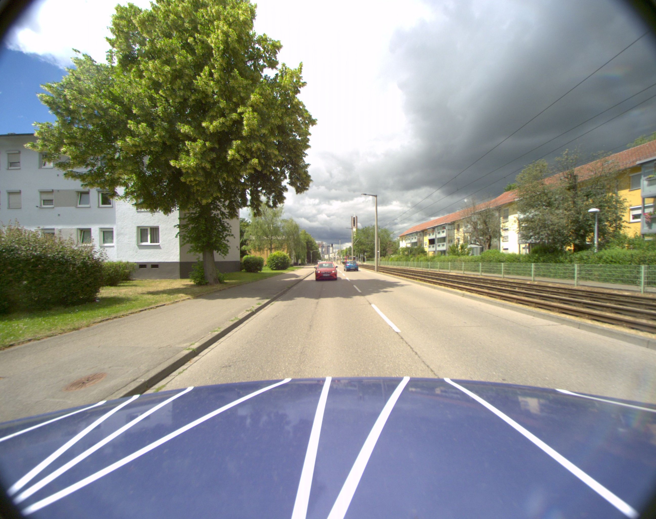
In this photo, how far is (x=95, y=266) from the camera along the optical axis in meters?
7.31

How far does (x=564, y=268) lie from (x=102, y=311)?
23126 mm

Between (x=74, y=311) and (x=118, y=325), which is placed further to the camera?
(x=74, y=311)

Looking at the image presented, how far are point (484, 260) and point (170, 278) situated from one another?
26.4 metres

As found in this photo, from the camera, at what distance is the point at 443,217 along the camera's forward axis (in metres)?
55.3

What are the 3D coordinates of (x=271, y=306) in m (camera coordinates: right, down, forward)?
(-2.18, 1.68, 8.77)

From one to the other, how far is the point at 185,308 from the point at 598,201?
21621 millimetres

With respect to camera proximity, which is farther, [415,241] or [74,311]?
[415,241]

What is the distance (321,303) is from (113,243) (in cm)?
1579

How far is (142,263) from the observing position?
14.7m

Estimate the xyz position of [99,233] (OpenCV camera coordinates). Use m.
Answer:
(-15.42, -1.93, 15.47)

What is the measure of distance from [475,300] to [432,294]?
6.20ft

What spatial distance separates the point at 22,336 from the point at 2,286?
2.01 m

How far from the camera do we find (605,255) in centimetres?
1268

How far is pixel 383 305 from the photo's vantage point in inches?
329

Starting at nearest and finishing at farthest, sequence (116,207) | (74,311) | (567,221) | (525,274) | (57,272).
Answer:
(57,272) < (74,311) < (567,221) < (116,207) < (525,274)

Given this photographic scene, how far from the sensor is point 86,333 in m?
4.93

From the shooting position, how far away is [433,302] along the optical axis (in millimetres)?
8770

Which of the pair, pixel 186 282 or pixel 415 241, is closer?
pixel 186 282

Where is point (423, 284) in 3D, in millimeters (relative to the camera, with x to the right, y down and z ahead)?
(6180, 1453, 15120)

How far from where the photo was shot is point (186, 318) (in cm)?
641

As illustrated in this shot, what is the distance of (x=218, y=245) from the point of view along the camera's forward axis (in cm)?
1206

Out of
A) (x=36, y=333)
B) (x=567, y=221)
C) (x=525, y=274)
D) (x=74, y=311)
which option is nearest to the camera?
(x=36, y=333)
